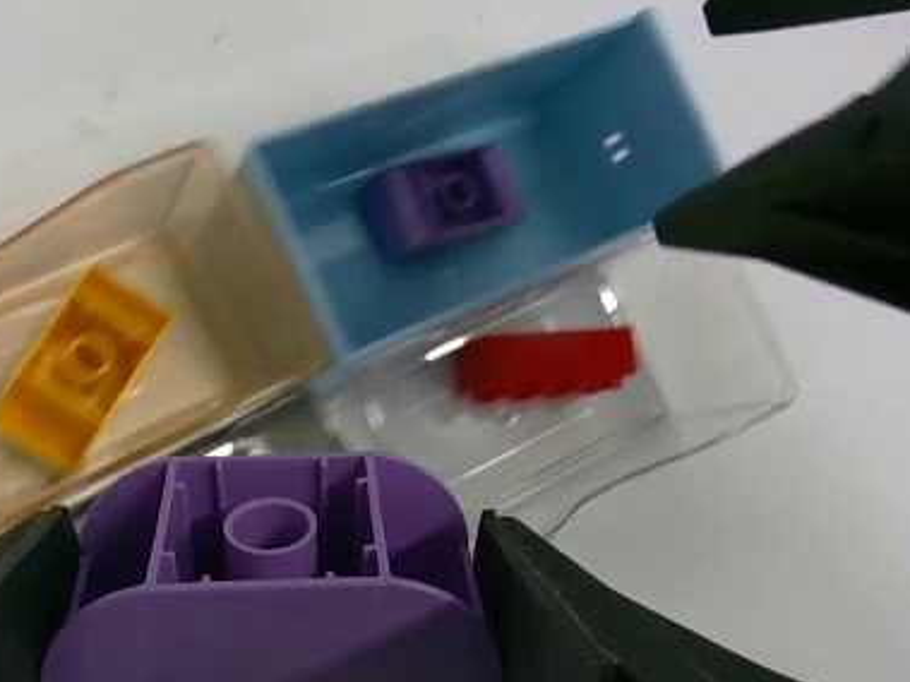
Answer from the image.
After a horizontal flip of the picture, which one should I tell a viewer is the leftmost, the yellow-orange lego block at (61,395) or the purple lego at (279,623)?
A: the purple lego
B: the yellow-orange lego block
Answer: A
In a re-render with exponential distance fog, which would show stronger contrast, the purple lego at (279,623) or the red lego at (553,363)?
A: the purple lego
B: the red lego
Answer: A
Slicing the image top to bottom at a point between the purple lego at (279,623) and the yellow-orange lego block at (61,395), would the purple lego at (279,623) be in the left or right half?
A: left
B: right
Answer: B
